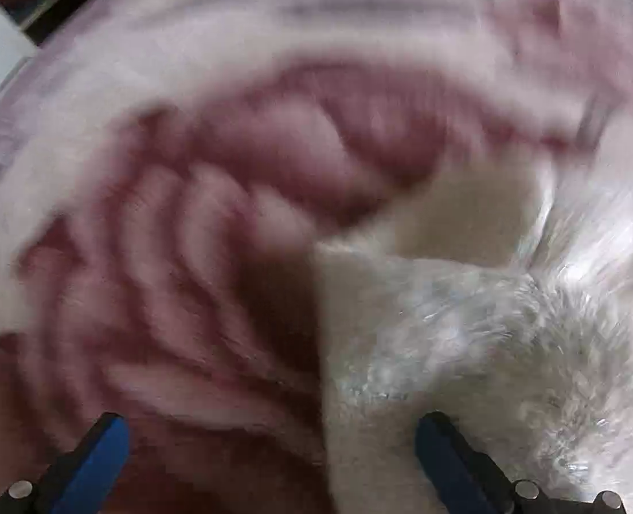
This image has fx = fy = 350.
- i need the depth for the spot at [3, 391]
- 0.155 meters
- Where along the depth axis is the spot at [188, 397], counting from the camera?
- 0.142 meters
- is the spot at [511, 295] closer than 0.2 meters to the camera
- yes
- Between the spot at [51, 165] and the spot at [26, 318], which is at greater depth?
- the spot at [51, 165]
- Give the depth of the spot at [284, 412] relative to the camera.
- 0.134 meters
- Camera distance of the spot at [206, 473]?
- 0.123 meters
